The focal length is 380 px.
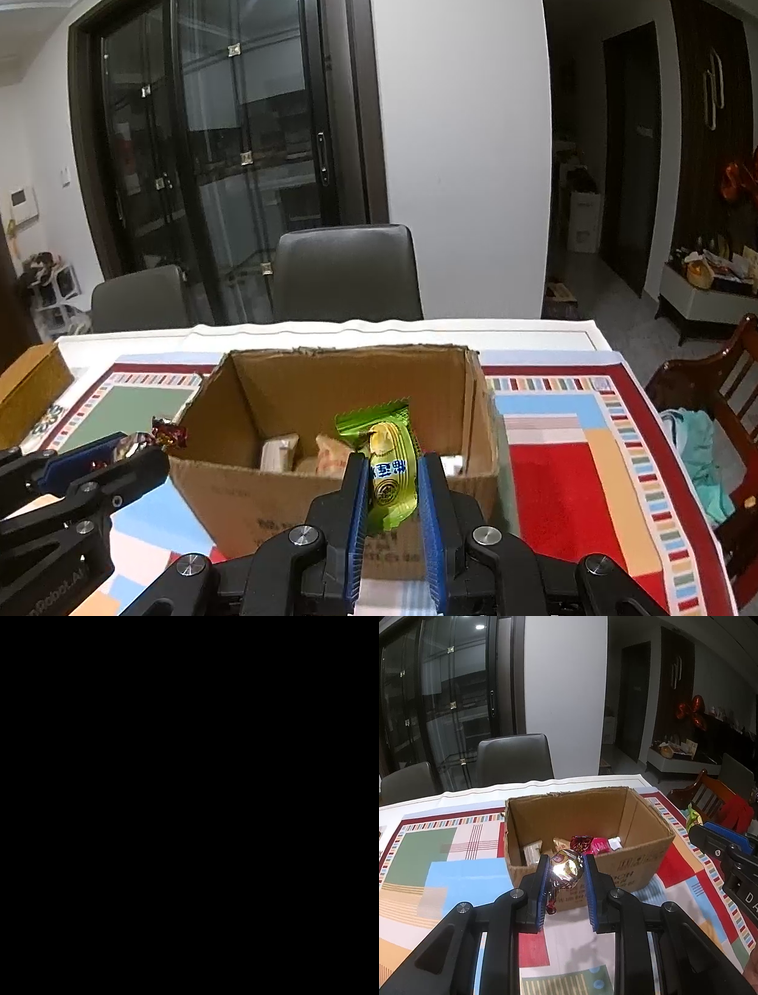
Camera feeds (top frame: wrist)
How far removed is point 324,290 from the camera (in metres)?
0.961

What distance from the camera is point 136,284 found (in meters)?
0.870

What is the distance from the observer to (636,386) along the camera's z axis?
1.467ft

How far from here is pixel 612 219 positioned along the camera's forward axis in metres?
2.811

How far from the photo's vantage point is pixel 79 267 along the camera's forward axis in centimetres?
166.7

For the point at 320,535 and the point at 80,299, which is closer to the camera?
the point at 320,535

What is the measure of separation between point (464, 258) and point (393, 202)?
0.334m

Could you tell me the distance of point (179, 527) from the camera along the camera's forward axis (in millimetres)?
314

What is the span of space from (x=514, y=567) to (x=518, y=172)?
4.442 feet

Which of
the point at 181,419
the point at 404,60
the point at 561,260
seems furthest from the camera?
the point at 561,260

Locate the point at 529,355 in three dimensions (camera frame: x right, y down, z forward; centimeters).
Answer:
(23.5, 7.0, 55.0)

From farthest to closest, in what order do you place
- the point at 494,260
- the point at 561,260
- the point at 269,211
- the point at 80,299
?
the point at 561,260 → the point at 80,299 → the point at 269,211 → the point at 494,260

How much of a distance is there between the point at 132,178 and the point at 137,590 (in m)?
1.946

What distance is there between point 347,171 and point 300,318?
0.703 metres

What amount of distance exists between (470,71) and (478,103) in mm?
123

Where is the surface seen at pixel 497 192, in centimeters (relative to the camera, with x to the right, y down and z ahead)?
(41.6, -42.4, 125.5)

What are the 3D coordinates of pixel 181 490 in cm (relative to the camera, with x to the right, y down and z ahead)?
(-14.8, 12.9, 22.6)

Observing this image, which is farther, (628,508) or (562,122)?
(562,122)

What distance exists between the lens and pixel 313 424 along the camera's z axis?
0.368 metres

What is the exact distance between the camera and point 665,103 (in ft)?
5.368

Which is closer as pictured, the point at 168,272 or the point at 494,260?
the point at 168,272

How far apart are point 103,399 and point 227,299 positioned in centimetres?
128.5

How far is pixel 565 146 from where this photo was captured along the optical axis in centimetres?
322.1
